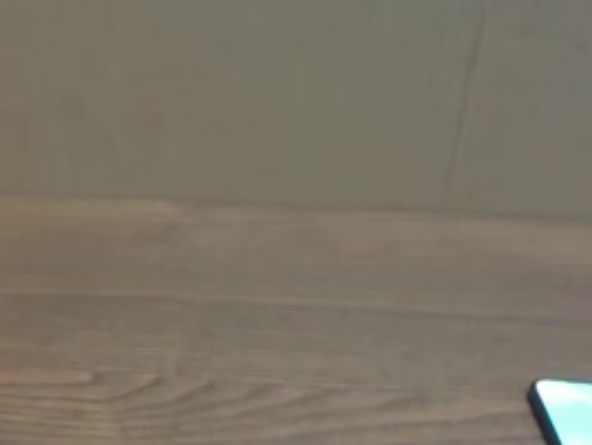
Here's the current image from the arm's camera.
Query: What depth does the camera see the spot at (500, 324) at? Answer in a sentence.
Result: The spot at (500, 324) sits about 0.484 m away.
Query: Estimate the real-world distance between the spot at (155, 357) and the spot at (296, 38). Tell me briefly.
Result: roughly 0.291 m
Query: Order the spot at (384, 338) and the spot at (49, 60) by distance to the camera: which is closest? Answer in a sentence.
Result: The nearer one is the spot at (384, 338).
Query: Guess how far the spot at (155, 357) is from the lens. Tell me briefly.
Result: Roughly 0.410 m from the viewpoint.
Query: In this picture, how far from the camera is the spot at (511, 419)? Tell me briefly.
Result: Roughly 0.397 m.
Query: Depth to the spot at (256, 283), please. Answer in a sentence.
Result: It's roughly 0.503 m from the lens.
